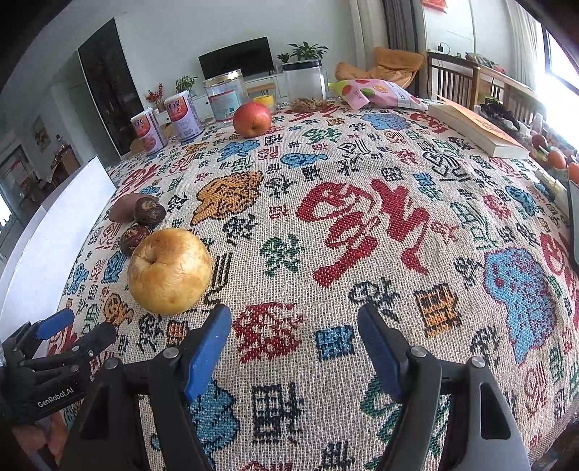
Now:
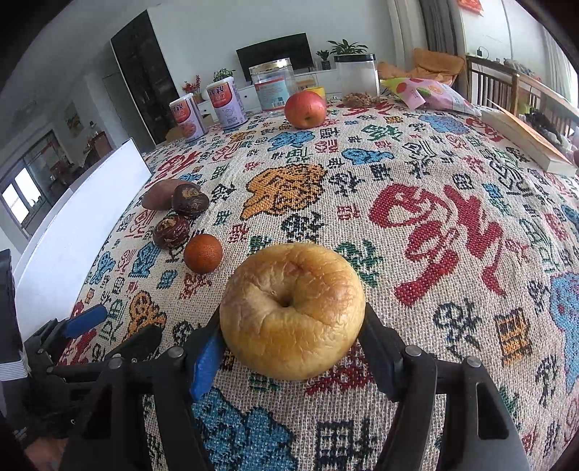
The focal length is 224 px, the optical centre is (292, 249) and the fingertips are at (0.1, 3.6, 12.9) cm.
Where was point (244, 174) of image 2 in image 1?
[195, 185]
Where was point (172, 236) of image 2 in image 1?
[135, 244]
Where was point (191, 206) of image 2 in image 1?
[150, 217]
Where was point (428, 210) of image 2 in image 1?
[352, 203]
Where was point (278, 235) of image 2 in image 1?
[220, 236]
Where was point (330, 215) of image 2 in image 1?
[263, 215]
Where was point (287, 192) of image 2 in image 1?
[229, 198]
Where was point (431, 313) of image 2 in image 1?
[346, 291]
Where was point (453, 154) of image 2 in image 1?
[387, 149]
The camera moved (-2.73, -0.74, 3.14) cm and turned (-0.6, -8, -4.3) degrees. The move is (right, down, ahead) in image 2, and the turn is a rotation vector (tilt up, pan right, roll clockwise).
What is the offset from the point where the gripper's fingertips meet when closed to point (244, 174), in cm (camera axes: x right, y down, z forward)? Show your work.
Same point in image 1: (195, 185)
Lens distortion: too large to triangulate
Estimated depth ≈ 25.9 cm
Right of the camera ≈ -5.9 cm
Down from the camera ≈ -9.1 cm
From the fingertips = (right, down, depth) − fingertips = (-5.9, -9.1, 25.9) − (0.1, 3.6, 12.9) = (-6.0, -12.7, 13.0) cm
Between the fingers? no
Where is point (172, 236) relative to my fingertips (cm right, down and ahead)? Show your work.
Same point in image 1: (135, 244)
Lens distortion: too large to triangulate
Estimated depth ≈ 19.3 cm
Right of the camera ≈ -11.6 cm
Down from the camera ≈ -1.3 cm
From the fingertips = (right, down, depth) − fingertips = (-11.6, -1.3, 19.3) − (0.1, 3.6, 12.9) = (-11.7, -4.9, 6.4) cm
Between the fingers? no
